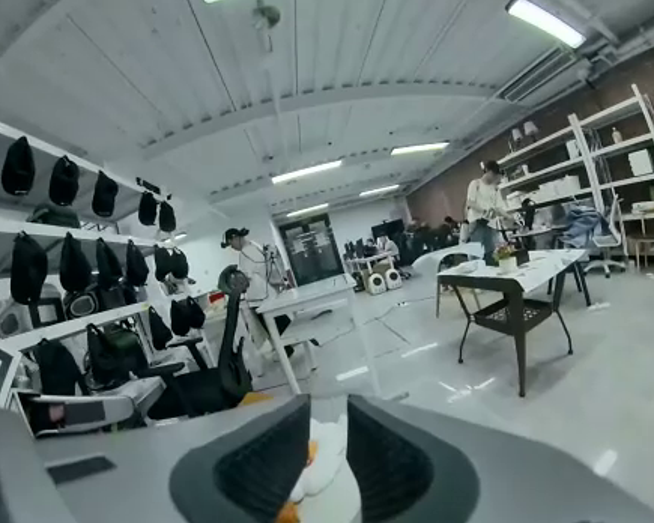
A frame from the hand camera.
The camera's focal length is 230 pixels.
The distance from the camera to the egg pillow at pixel [319, 460] is two feet.
Between point [496, 313] and point [373, 298], the lens is nearest to point [496, 313].
The actual distance between point [182, 236] and the egg pillow at pixel [319, 460] is close to eighteen feet.
